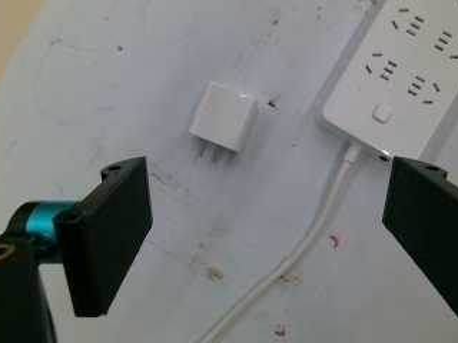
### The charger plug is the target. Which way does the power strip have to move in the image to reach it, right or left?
left

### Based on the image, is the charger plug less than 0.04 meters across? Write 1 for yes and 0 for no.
0

